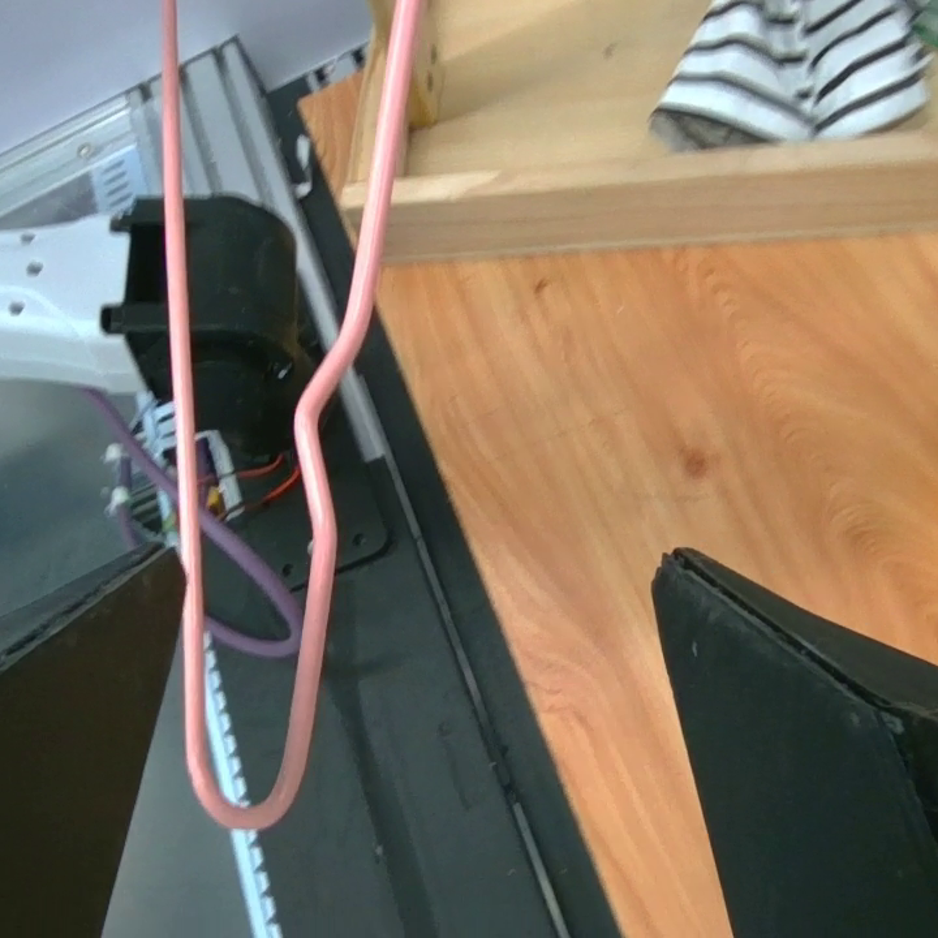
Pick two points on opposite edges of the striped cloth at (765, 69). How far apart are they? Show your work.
True size ≈ 12.9 cm
Edge pixels: (672, 77), (927, 57)
Apparent size = sqrt((927 - 672)^2 + (77 - 57)^2) = 256 px
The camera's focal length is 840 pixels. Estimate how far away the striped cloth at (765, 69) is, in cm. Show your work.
Distance from the camera = focal length * true size / apparent size = 840 * 12.9 / 256 = 42.3 cm
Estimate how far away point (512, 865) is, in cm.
36.1
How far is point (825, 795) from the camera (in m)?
0.085
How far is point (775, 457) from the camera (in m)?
0.396
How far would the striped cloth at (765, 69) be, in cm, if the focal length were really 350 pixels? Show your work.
Distance from the camera = focal length * true size / apparent size = 350 * 12.9 / 256 = 17.6 cm
